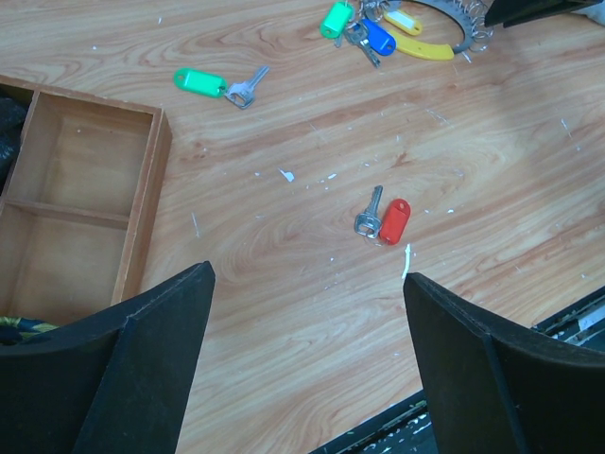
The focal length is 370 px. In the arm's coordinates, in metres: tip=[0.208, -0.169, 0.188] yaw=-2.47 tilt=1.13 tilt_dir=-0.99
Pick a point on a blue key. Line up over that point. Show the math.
Blue key: pixel (383, 43)
Going straight down, the gripper lands at: (268, 300)
Offset right in the picture ≈ 0.104 m
Offset up in the picture ≈ 0.267 m
Picture right, in the arm's axes = (cos(yaw), sin(yaw)) = (cos(-2.47), sin(-2.47)) = (-0.783, -0.622)
Picture up, in the arm's axes = (-sin(yaw), cos(yaw)) = (0.622, -0.783)
Move = offset right · picture right + offset up · picture up = 0.104 · (-0.783, -0.622) + 0.267 · (0.622, -0.783) = (0.085, -0.274) m
New position = tip + move = (0.208, -0.169) + (0.085, -0.274) = (0.293, -0.443) m
Length of the move = √(0.085² + (-0.274)²) = 0.287 m
Already lined up (within 0.02 m)? 0.287 ≥ 0.02, so no
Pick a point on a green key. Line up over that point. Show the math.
Green key: pixel (206, 84)
Going straight down, the gripper lands at: (268, 300)
Offset right in the picture ≈ -0.069 m
Offset up in the picture ≈ 0.191 m
Picture right, in the arm's axes = (cos(yaw), sin(yaw)) = (cos(-2.47), sin(-2.47)) = (-0.783, -0.622)
Picture up, in the arm's axes = (-sin(yaw), cos(yaw)) = (0.622, -0.783)
Move = offset right · picture right + offset up · picture up = -0.069 · (-0.783, -0.622) + 0.191 · (0.622, -0.783) = (0.173, -0.107) m
New position = tip + move = (0.208, -0.169) + (0.173, -0.107) = (0.381, -0.276) m
Length of the move = √(0.173² + (-0.107)²) = 0.203 m
Already lined up (within 0.02 m)? 0.203 ≥ 0.02, so no
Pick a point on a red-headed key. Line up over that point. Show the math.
Red-headed key: pixel (398, 215)
Going straight down, the gripper lands at: (268, 300)
Offset right in the picture ≈ 0.118 m
Offset up in the picture ≈ 0.084 m
Picture right, in the arm's axes = (cos(yaw), sin(yaw)) = (cos(-2.47), sin(-2.47)) = (-0.783, -0.622)
Picture up, in the arm's axes = (-sin(yaw), cos(yaw)) = (0.622, -0.783)
Move = offset right · picture right + offset up · picture up = 0.118 · (-0.783, -0.622) + 0.084 · (0.622, -0.783) = (-0.040, -0.139) m
New position = tip + move = (0.208, -0.169) + (-0.040, -0.139) = (0.168, -0.308) m
Length of the move = √((-0.040)² + (-0.139)²) = 0.145 m
Already lined up (within 0.02 m)? 0.145 ≥ 0.02, so no
